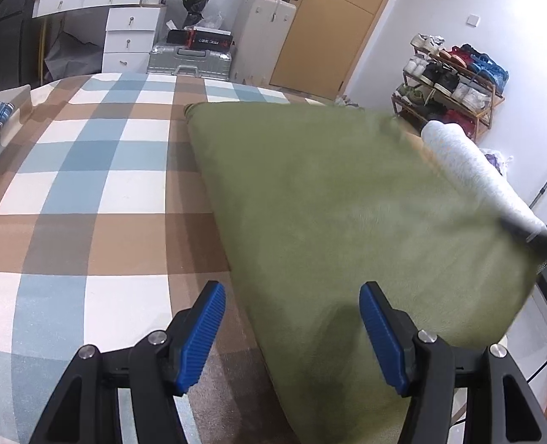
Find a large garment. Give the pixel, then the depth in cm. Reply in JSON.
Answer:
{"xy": [334, 204], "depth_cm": 19.2}

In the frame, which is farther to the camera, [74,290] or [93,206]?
[93,206]

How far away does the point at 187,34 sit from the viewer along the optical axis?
1092mm

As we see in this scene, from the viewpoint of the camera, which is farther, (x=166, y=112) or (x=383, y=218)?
(x=166, y=112)

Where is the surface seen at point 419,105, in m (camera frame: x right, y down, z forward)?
(0.900, -0.740, 1.324)

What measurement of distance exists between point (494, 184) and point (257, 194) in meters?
0.362

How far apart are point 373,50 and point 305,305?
2591 millimetres

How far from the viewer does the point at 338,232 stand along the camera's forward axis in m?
0.172

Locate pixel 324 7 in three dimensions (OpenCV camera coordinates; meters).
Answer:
(0.392, -1.797, 1.588)

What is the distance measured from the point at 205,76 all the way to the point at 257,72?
1.286ft

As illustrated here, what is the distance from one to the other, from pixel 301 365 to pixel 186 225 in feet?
0.488

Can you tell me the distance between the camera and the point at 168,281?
17.2 cm

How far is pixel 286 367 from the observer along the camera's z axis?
0.375 feet

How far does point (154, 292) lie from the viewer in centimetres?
16.2

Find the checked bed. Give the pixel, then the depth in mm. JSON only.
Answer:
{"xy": [81, 187], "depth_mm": 199}

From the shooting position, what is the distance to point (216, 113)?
278 mm

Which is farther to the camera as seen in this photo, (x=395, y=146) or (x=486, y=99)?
(x=486, y=99)

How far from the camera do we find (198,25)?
4.053 ft

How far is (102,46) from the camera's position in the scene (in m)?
1.146
